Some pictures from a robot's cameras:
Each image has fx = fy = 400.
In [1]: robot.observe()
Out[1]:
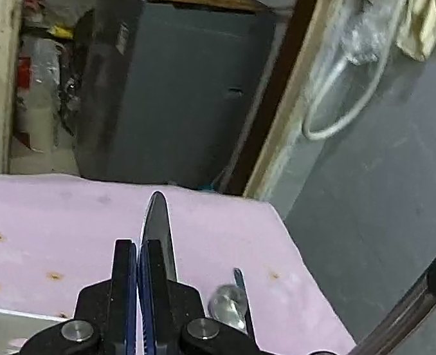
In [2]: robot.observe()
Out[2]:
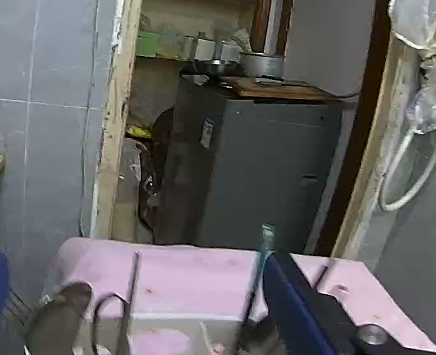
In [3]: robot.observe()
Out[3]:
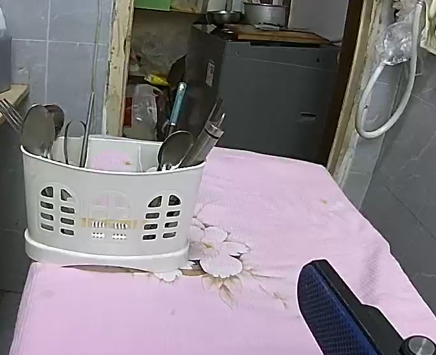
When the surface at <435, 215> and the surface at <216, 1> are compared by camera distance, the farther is the surface at <216, 1>.
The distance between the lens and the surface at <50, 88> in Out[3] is 36.1 in.
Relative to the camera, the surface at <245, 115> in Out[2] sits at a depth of 48.8 in.
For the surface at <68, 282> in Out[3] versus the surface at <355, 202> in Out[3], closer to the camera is the surface at <68, 282> in Out[3].
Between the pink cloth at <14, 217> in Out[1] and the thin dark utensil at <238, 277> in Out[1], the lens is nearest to the pink cloth.
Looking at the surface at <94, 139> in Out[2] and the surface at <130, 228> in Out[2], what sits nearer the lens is the surface at <94, 139> in Out[2].
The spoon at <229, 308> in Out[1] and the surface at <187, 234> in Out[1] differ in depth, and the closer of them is the spoon at <229, 308> in Out[1].
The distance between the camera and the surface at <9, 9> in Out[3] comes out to 31.4 in.
